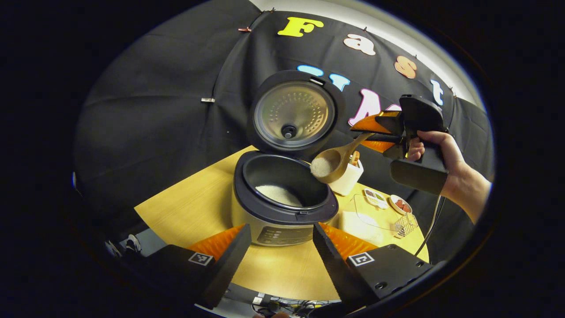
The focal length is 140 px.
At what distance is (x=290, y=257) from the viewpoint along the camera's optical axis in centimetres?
25.8

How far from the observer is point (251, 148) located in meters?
0.792

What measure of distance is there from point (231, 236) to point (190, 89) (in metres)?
0.864

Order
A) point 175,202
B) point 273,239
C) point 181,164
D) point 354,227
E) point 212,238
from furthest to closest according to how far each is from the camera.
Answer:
point 181,164 → point 354,227 → point 175,202 → point 273,239 → point 212,238

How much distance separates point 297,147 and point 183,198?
0.368 m

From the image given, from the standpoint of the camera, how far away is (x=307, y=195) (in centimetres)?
38.1

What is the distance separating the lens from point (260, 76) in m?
0.742

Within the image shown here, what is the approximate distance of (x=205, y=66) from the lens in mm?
558

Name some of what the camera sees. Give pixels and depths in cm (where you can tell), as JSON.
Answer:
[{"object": "wooden spoon", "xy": [333, 164]}, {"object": "open rice cooker", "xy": [282, 194], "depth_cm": 41.1}]

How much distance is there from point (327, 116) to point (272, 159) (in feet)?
0.659

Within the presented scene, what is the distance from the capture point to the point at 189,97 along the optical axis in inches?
23.94

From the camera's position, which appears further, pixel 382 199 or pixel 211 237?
pixel 382 199

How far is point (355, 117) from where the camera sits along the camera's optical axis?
0.748 m

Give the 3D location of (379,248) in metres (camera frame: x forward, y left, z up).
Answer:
(0.063, -0.071, -0.071)

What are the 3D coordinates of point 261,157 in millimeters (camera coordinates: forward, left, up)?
(360, 51, 14)

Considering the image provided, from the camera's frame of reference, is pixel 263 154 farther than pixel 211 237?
Yes

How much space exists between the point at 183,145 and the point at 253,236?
810mm

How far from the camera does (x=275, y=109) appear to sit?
322 millimetres
